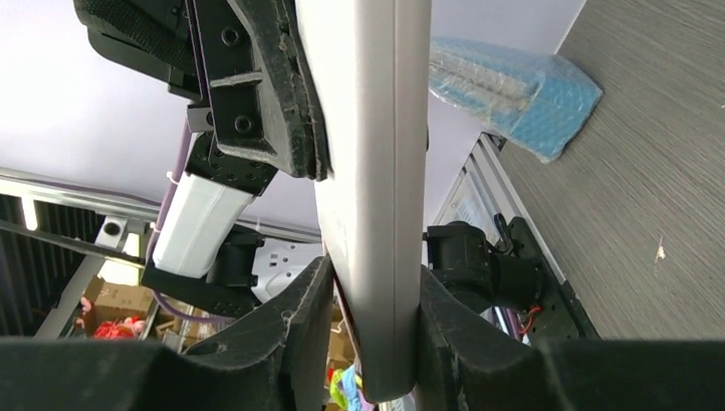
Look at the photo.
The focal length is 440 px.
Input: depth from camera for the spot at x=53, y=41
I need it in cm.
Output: 62.1 centimeters
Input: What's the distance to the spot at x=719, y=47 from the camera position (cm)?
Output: 35.3 centimeters
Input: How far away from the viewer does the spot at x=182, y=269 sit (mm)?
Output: 436 millimeters
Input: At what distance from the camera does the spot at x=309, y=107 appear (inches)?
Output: 3.9 inches
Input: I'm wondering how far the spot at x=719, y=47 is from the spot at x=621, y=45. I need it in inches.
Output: 4.8 inches
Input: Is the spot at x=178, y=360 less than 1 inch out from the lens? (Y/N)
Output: N
